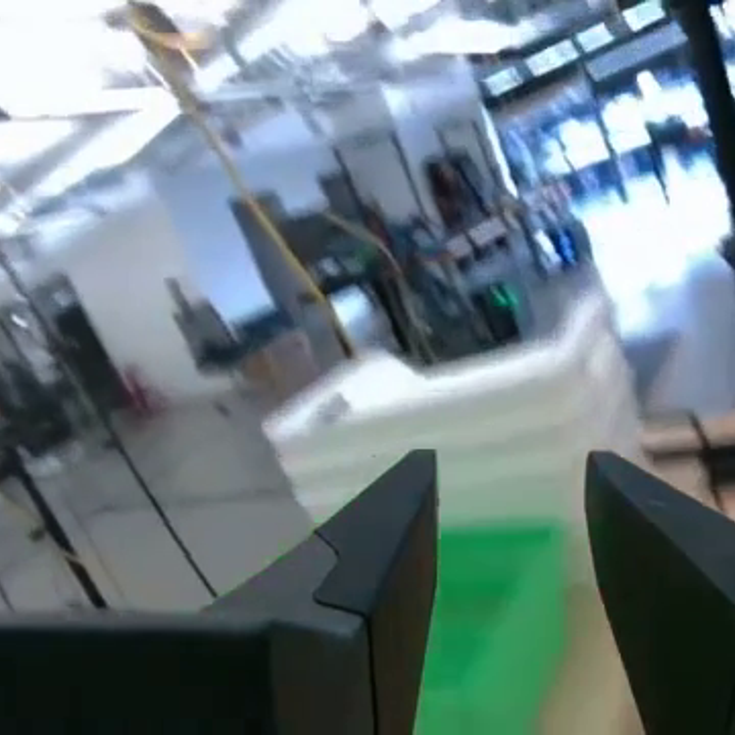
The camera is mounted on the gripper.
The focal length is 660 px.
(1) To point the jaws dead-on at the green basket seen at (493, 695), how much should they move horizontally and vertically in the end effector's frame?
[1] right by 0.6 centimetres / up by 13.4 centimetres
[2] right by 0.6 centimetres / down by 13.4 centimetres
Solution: [2] right by 0.6 centimetres / down by 13.4 centimetres
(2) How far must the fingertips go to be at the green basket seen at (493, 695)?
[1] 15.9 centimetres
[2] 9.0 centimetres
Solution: [1] 15.9 centimetres
